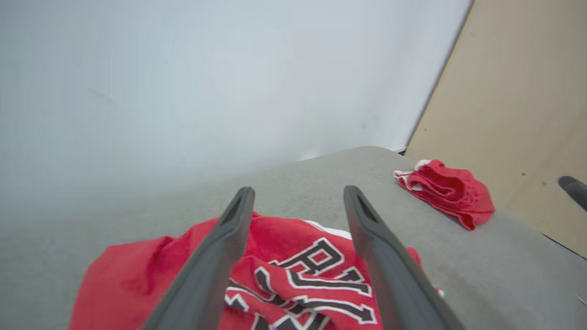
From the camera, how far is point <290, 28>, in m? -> 0.579 metres.
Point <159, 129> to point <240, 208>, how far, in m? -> My estimate is 0.513 metres.
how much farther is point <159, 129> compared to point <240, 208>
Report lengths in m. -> 0.420 metres behind.
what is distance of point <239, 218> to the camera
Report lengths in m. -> I'd say 0.082 metres.
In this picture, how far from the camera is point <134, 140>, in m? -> 0.486 metres or so.
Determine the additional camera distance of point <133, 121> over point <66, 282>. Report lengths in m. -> Roughly 0.267 metres farther from the camera.
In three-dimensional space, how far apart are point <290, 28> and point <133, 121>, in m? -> That's roughly 0.432 metres.
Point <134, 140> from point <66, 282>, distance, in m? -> It's about 0.351 metres.
